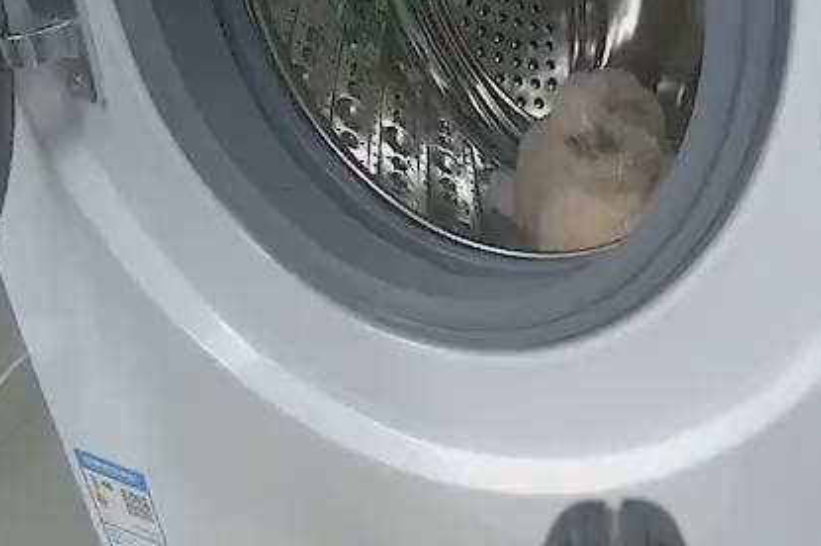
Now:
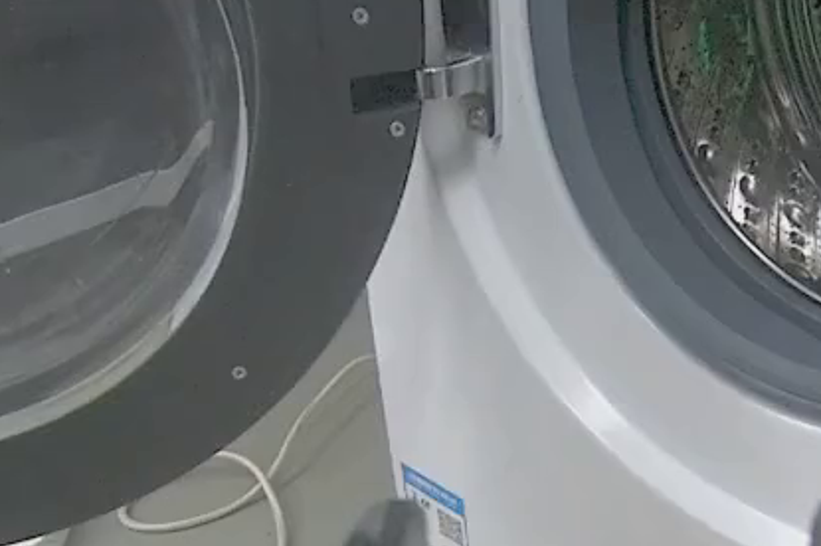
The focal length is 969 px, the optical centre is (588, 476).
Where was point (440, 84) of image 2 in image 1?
[28, 51]
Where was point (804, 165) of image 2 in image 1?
[448, 112]
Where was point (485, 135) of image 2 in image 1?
[90, 101]
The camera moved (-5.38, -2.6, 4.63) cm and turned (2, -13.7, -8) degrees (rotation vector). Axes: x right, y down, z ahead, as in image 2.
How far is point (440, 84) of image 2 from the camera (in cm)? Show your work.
In image 1: (28, 51)
Lens distortion: too large to triangulate
Depth ≈ 49.2 cm
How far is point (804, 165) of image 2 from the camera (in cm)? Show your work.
In image 1: (448, 112)
Lens distortion: small
Without the rotation = (448, 112) rotated by (-2, 13.7, 8) degrees = (730, 150)
Disparity in x = 730 - 804 = -74 px
Pixels from centre = 730 - 588 = 142 px
Depth = (focal length × move right - pixels from centre × move ahead) / disparity = (969 × (-5.38) - 142 × 4.63) / (-74) = (-5213.22 - 657.46) / (-74) = -5870.68 / (-74) = 79.3 cm
